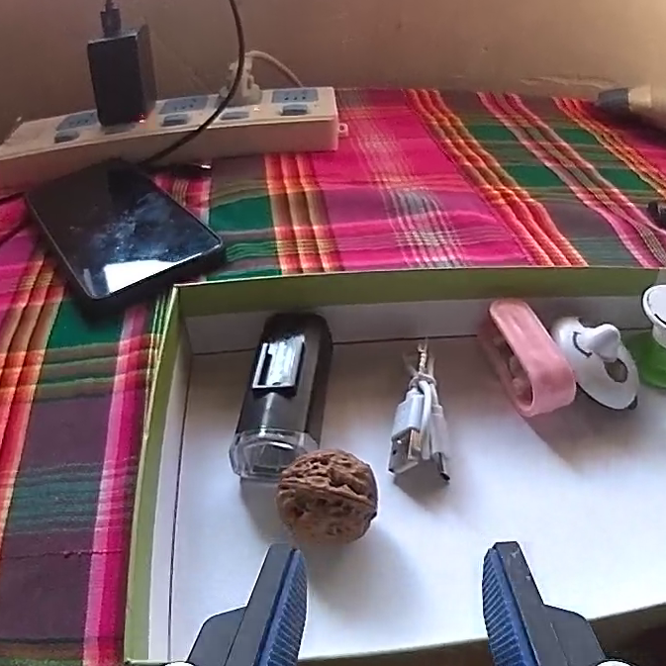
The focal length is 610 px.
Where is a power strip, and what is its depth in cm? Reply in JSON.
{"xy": [169, 129], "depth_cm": 36.4}
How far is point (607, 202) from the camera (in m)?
0.370
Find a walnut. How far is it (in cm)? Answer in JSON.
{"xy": [324, 498], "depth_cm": 17.2}
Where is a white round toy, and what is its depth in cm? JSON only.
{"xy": [602, 362], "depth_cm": 22.3}
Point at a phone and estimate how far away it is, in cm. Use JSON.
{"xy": [122, 233], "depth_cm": 29.3}
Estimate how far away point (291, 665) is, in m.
0.099
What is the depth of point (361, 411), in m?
0.226
